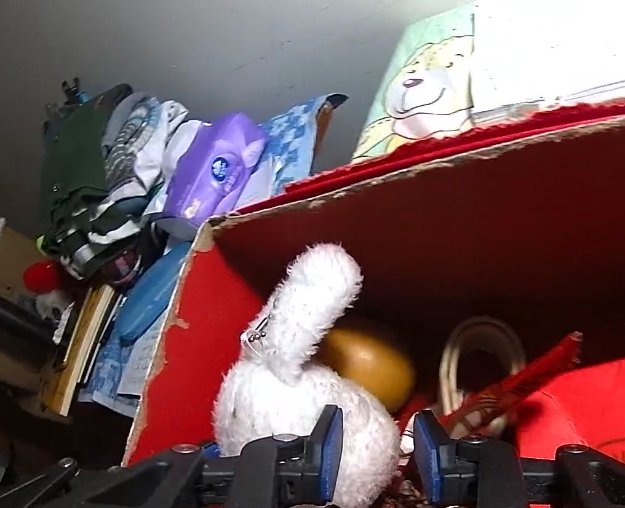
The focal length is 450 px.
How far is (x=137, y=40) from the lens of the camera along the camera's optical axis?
2.115 ft

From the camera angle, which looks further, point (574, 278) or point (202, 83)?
point (202, 83)

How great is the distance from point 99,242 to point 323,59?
388 millimetres

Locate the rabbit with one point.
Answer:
(308, 409)

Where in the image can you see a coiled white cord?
(472,343)

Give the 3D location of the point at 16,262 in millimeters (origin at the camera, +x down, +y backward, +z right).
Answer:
(0, -975, -744)

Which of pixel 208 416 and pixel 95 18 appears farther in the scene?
pixel 95 18

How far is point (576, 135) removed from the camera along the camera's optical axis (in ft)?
0.35

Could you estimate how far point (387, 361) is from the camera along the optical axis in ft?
0.70

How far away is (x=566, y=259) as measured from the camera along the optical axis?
0.15 m

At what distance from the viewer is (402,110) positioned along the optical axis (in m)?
0.40

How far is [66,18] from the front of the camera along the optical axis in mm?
622

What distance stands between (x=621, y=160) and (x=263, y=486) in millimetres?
120

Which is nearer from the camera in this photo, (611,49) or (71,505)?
(71,505)

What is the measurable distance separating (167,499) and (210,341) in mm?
139

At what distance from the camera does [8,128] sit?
38.17 inches

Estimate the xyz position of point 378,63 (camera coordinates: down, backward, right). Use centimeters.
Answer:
(-25.3, -56.7, 8.0)

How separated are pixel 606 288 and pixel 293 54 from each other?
55.2cm

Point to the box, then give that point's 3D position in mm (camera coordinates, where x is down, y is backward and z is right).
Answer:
(498, 165), at (-27, -126, 54)

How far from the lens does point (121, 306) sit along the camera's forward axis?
0.64 meters
